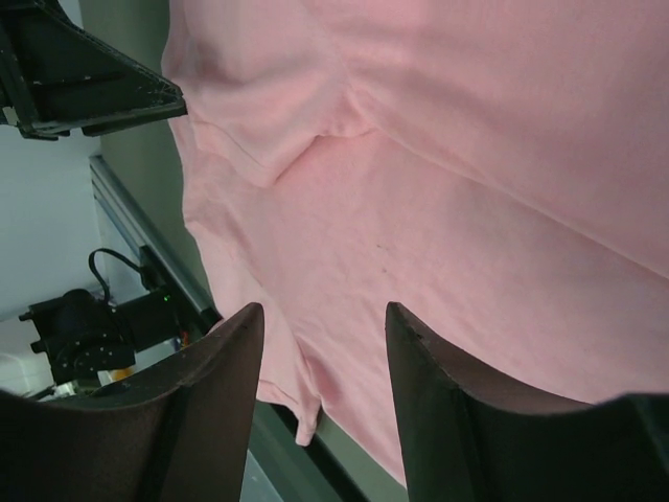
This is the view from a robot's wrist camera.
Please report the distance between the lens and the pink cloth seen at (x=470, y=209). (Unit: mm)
roughly 170 mm
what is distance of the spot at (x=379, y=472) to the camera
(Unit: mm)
roughly 295 mm
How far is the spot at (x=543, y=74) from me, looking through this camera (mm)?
roughly 131 mm
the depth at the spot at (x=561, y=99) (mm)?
roughly 130 mm
